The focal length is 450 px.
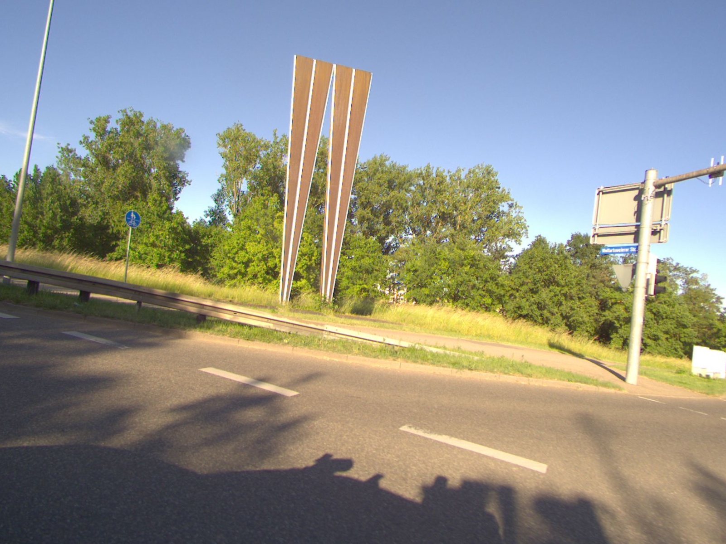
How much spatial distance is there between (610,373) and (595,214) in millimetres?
4718

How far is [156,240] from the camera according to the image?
52.4 meters

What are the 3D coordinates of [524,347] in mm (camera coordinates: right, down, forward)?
(6801, 3044, 18627)

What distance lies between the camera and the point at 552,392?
839 centimetres

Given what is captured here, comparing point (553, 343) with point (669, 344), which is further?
point (669, 344)

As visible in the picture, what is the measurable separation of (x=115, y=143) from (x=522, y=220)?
215 feet

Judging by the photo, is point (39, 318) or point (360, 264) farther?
point (360, 264)

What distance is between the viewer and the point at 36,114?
1226cm

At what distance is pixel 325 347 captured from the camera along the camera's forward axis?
8.77 meters

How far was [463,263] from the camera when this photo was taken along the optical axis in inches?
2273

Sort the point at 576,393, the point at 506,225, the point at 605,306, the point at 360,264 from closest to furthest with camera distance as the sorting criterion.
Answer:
the point at 576,393 → the point at 360,264 → the point at 605,306 → the point at 506,225

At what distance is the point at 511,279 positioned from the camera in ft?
221

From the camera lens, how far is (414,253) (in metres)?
72.9

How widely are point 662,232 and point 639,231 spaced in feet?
1.85

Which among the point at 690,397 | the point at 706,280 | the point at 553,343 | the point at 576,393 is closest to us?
the point at 576,393

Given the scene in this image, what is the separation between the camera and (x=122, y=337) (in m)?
7.82

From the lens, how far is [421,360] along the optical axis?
889cm

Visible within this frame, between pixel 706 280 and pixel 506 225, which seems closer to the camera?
pixel 506 225

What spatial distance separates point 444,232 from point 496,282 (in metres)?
17.2

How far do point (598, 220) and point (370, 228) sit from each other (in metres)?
64.9

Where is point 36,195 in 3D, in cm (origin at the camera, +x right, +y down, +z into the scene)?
(-3521, -794, 4939)

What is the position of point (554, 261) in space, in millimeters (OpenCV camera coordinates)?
(25599, -1323, 59290)

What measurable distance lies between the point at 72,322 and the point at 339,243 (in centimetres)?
1416
